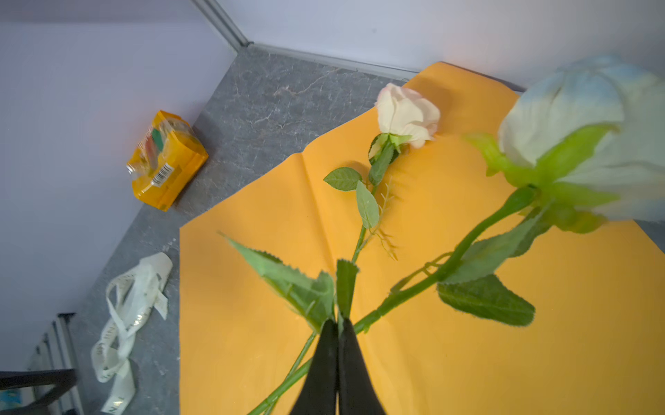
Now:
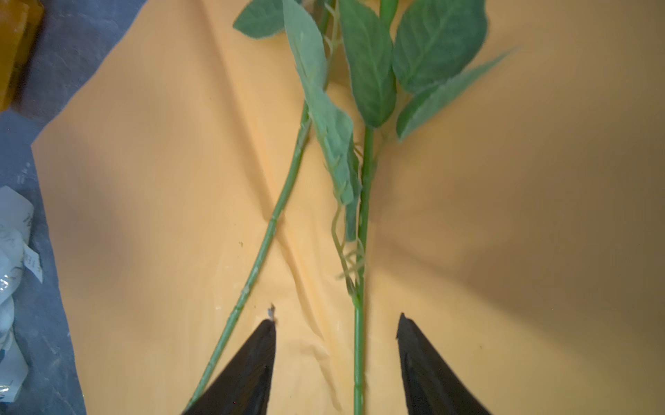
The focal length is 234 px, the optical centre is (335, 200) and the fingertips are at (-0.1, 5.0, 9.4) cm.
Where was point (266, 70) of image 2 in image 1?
[340, 204]
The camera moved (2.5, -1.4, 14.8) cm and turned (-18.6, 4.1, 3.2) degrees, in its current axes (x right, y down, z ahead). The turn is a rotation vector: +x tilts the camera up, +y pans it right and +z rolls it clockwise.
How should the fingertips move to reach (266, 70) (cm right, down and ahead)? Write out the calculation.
In image 1: (340, 204)
Lens distortion: small, but non-square pixels can throw off triangulation
Depth ≈ 15.6 cm
Right of the camera ≈ -4.6 cm
Down from the camera ≈ -8.2 cm
From the fingertips = (right, down, depth) − fingertips = (-4.6, -8.2, 15.6) − (-0.1, 5.0, 9.4) = (-4.5, -13.2, 6.2) cm
Between the fingers? no
